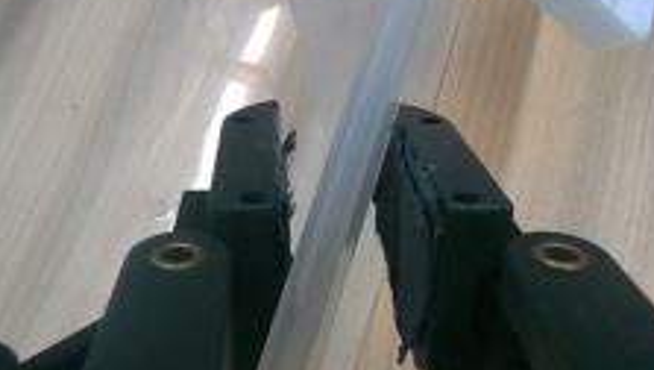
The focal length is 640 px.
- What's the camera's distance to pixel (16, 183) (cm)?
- 20.2 cm
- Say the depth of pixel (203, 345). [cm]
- 6.1 cm
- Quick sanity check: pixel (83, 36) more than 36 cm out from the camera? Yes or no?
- No
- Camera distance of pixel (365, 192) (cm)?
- 9.5 cm
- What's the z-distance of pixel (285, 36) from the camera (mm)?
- 212 mm
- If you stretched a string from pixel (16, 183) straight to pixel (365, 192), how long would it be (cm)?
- 15.2 cm
